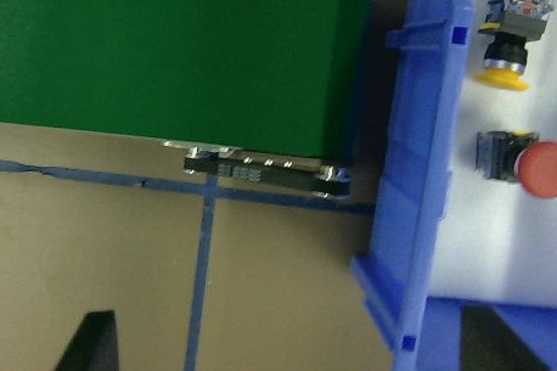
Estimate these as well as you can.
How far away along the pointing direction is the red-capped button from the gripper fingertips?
~20.9 centimeters

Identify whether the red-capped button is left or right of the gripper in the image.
right

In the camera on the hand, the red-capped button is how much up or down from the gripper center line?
up by 0.4 centimeters

